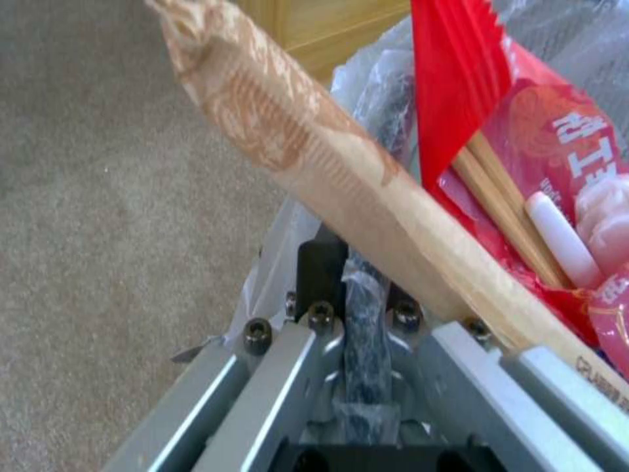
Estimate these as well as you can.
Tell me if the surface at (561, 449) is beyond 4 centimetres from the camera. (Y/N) Y
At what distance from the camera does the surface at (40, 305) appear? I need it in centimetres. Close to 41 centimetres.
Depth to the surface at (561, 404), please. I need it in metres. It's 0.07 metres away.
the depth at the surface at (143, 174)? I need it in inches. Depth: 21 inches.
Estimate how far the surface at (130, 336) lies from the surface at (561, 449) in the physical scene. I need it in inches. Close to 18 inches.
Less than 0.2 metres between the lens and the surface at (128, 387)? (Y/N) N
